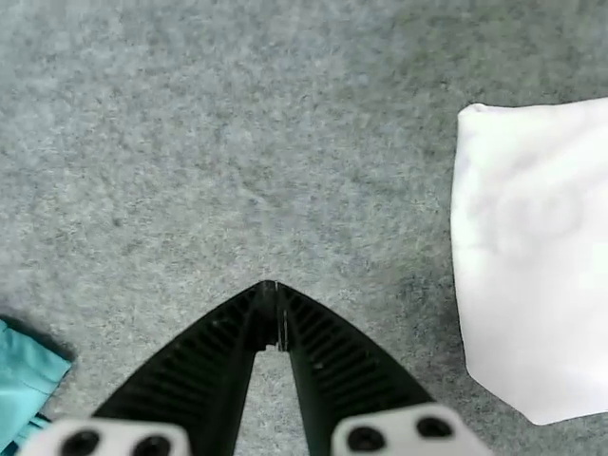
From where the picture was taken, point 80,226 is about 8.3 inches away.
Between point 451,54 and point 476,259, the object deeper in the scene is point 476,259.
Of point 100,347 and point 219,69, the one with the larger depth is point 100,347.
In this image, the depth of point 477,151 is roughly 7.8 inches.
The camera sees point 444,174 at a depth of 7.9 inches.
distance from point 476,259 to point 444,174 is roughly 1.9 inches
